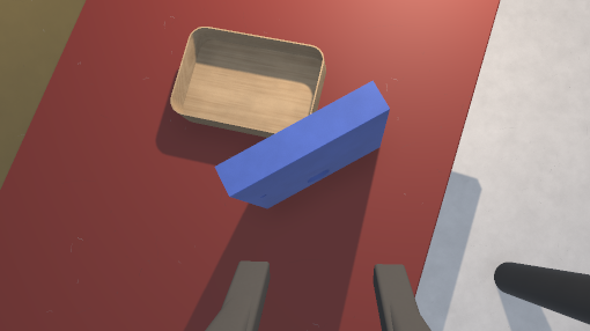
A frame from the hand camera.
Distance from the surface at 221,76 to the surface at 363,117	27 cm
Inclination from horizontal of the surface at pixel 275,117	0°
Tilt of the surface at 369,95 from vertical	90°
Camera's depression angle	76°
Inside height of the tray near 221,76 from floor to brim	3 cm
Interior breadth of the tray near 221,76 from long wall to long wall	12 cm
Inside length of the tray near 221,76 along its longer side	18 cm
